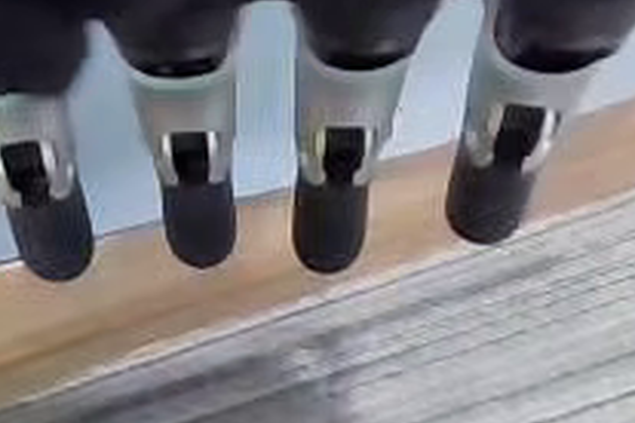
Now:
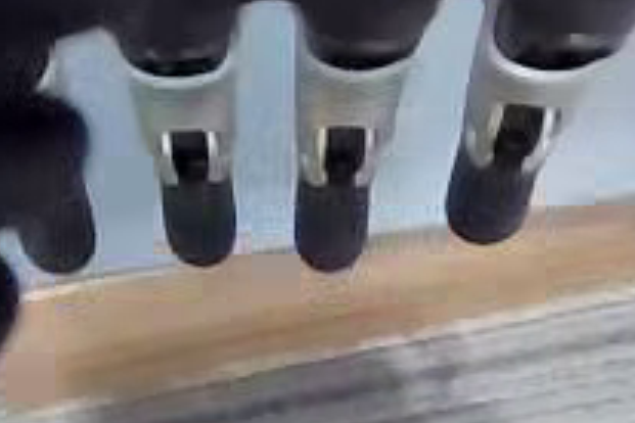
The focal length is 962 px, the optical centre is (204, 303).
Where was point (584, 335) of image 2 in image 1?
[483, 274]
